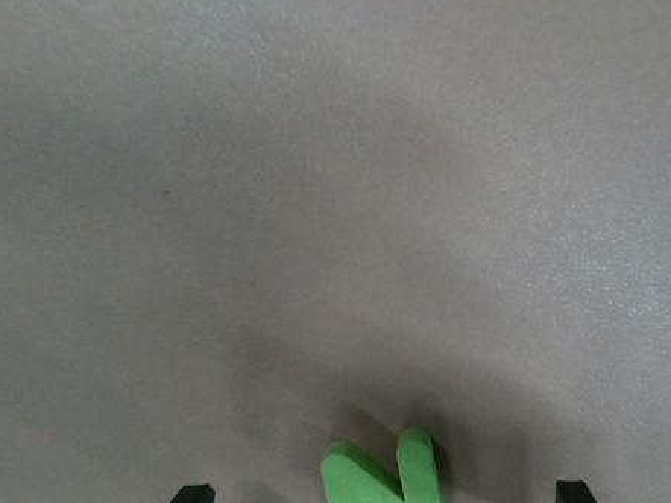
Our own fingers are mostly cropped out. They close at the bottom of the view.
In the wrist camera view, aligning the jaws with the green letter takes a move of 0.5 cm left and 0.5 cm up.
